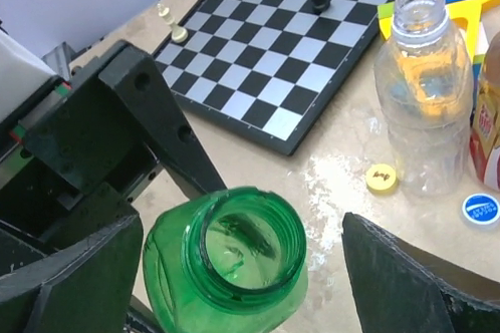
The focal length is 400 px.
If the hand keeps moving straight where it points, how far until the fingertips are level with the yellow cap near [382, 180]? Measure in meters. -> 0.162 m
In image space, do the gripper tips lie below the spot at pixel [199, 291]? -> no
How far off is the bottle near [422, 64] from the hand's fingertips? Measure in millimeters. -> 166 mm
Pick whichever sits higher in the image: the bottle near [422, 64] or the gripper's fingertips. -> the bottle near [422, 64]
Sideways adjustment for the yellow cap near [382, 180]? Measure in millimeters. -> right by 137 mm
